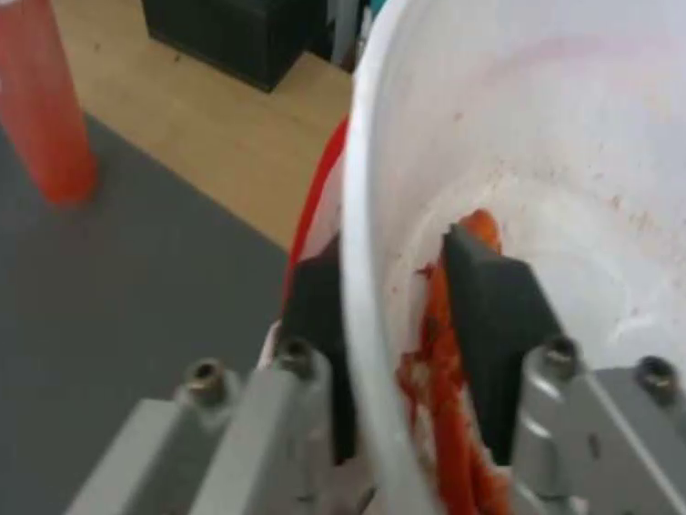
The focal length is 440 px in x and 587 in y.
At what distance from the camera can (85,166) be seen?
475mm

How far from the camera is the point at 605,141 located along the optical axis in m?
0.178

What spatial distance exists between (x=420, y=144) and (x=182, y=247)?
366 mm

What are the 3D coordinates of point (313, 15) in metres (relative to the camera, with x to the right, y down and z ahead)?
(-0.042, -0.264, 0.647)

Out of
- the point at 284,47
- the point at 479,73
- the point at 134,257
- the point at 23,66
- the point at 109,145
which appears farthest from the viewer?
the point at 284,47

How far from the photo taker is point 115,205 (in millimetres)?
486

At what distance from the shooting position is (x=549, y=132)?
0.179 meters

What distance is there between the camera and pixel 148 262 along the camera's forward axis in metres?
0.451

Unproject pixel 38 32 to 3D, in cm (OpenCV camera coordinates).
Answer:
(-25.4, -14.1, 38.2)

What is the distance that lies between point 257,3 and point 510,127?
0.457m

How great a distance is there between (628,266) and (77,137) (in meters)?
0.484

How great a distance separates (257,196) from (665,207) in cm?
40.6

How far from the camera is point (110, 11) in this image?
2.220ft

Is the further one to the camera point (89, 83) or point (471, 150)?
point (89, 83)

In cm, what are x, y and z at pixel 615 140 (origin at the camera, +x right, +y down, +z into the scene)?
(11.3, -3.7, 17.7)

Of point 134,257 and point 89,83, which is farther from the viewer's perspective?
point 89,83

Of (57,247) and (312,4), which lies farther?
(312,4)

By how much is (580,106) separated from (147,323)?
380 mm

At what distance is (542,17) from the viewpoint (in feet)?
0.516

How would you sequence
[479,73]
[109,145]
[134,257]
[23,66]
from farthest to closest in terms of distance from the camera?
[109,145] → [134,257] → [23,66] → [479,73]

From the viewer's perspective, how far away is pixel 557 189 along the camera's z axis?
18.7cm

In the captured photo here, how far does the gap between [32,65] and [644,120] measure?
450 millimetres

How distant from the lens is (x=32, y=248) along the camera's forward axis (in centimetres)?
44.9
